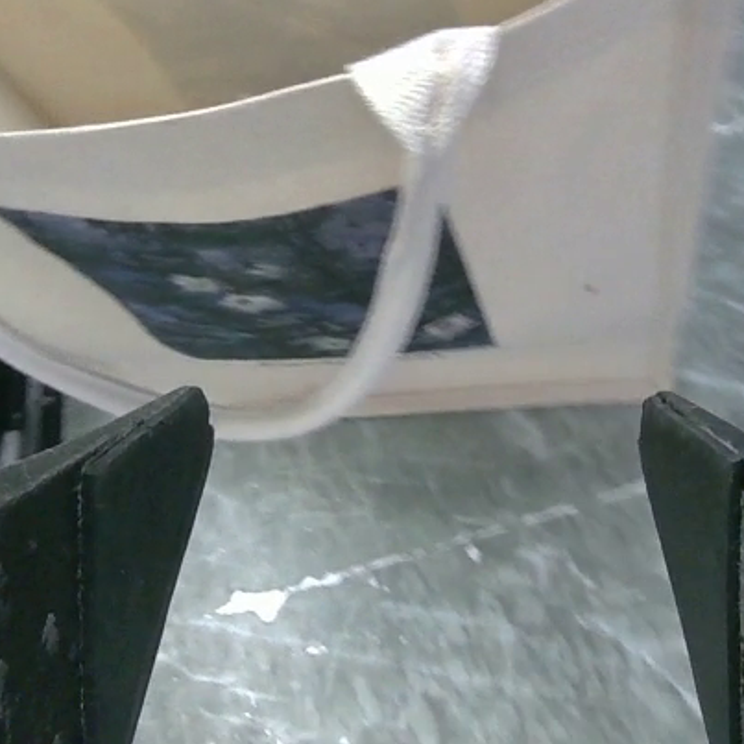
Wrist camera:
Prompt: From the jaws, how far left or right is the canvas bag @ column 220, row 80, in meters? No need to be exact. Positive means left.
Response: 0.12

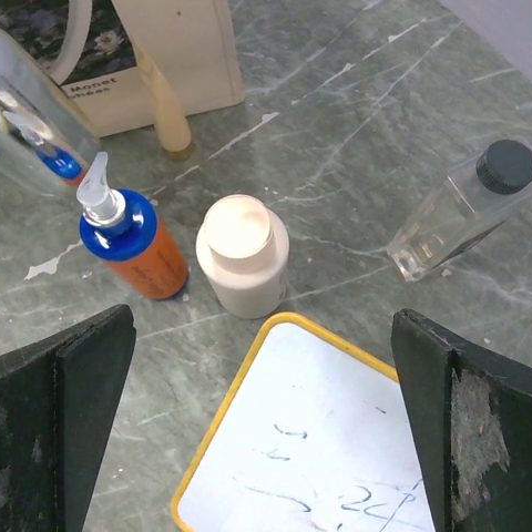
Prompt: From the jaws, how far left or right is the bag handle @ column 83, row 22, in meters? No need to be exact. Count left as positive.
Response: 0.15

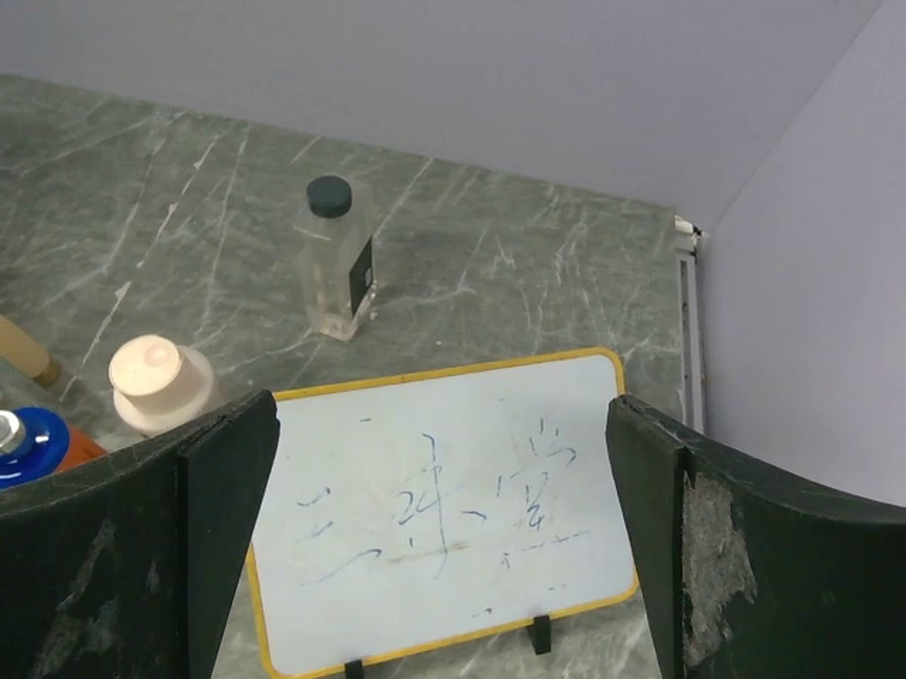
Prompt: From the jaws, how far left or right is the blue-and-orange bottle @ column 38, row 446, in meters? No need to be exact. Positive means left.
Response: 0.27

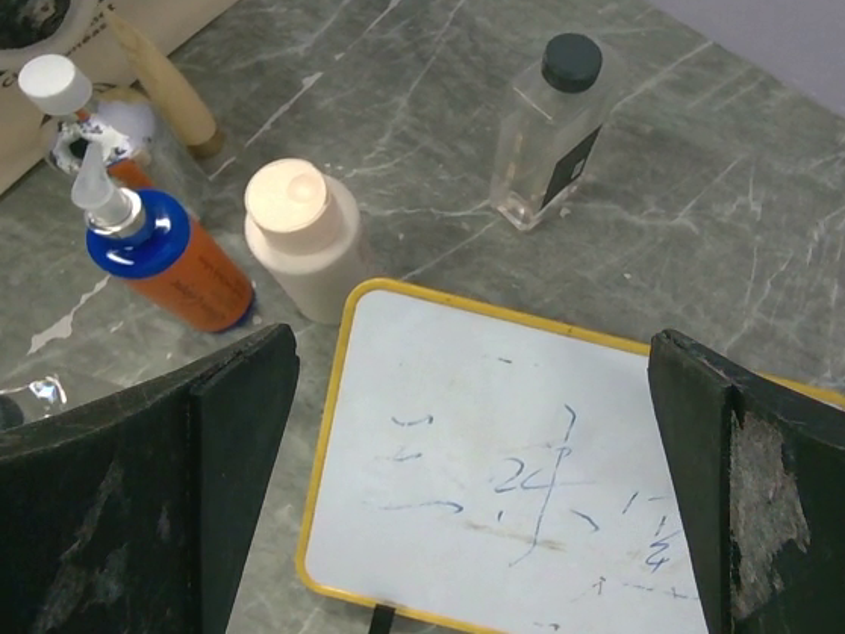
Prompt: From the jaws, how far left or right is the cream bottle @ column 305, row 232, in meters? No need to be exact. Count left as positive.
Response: 0.10

